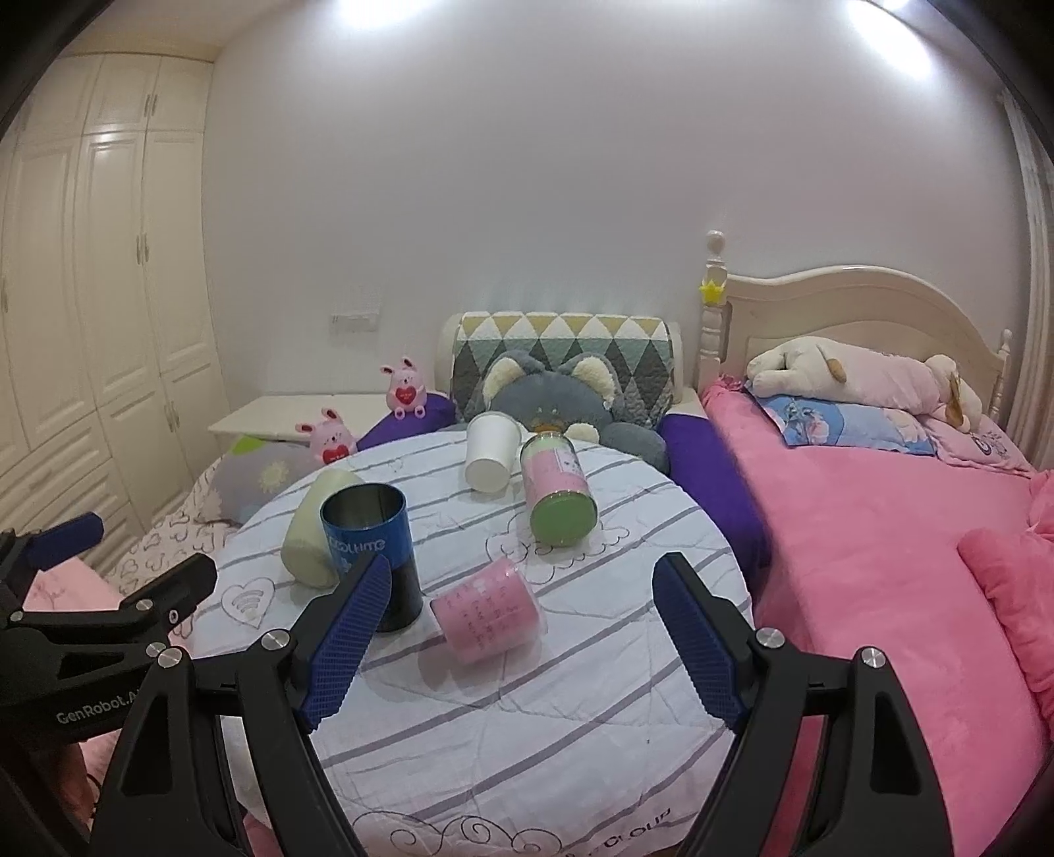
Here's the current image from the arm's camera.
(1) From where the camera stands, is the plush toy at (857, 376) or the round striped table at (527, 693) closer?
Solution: round striped table
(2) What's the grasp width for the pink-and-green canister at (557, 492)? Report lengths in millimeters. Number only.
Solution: 62
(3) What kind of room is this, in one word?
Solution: Bedroom
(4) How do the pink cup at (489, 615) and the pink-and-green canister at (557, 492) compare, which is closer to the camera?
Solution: pink cup
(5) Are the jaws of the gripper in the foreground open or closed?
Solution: They are open.
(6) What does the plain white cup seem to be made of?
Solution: The plain white cup seems to be made of paper.
